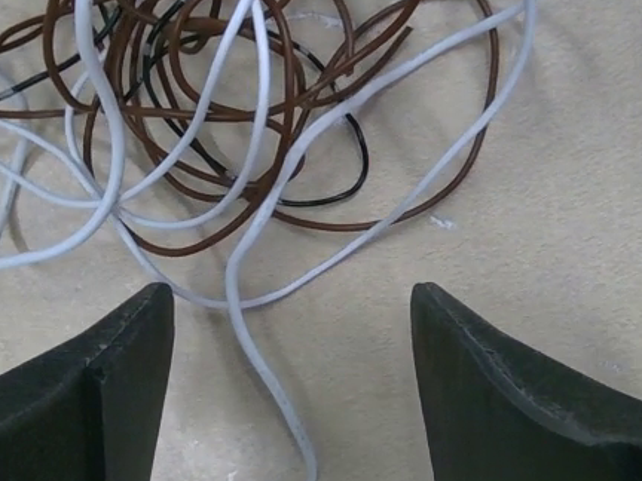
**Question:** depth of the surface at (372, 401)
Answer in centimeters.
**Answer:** approx. 16.7 centimeters

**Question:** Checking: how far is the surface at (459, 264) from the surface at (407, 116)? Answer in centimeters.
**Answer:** approx. 3.9 centimeters

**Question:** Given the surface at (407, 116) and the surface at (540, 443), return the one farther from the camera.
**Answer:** the surface at (407, 116)

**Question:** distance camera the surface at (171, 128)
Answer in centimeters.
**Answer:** approx. 16.1 centimeters

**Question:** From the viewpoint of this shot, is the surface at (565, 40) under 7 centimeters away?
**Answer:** no

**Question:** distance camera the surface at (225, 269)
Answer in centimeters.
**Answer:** approx. 16.6 centimeters

